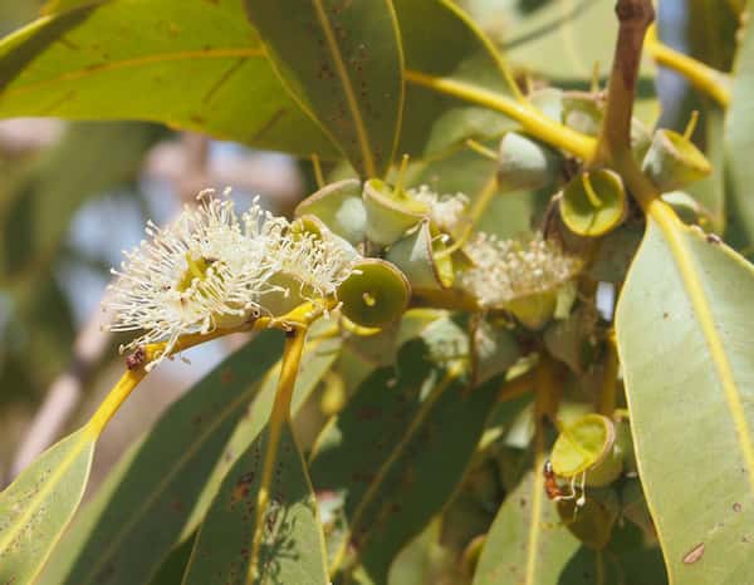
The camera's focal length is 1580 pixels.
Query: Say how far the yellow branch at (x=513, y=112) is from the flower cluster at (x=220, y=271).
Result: 5.2 cm.
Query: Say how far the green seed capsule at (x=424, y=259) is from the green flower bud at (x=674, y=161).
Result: 3.6 cm.
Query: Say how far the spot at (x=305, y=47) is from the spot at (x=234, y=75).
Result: 2.2 cm.
